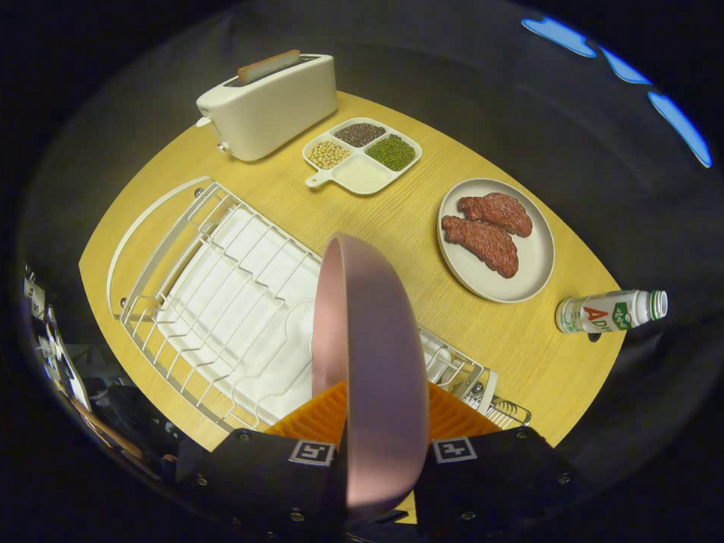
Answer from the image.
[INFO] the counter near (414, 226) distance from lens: 327 millimetres.
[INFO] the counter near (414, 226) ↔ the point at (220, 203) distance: 253 millimetres.
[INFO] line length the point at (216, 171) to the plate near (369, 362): 450 millimetres.
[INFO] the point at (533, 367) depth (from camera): 271 millimetres.
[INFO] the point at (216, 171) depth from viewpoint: 350 millimetres.
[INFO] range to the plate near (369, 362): 76 millimetres.
